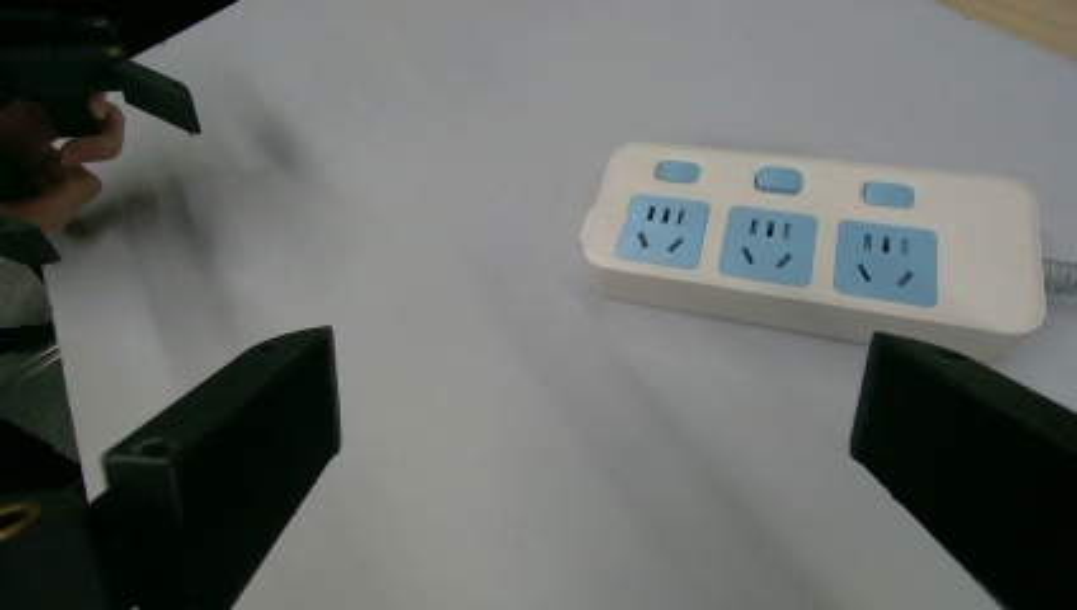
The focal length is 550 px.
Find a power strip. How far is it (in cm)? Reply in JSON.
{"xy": [831, 247], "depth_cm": 21.4}
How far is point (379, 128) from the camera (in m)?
0.342
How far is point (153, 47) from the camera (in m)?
0.461
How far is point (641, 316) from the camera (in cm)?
24.8
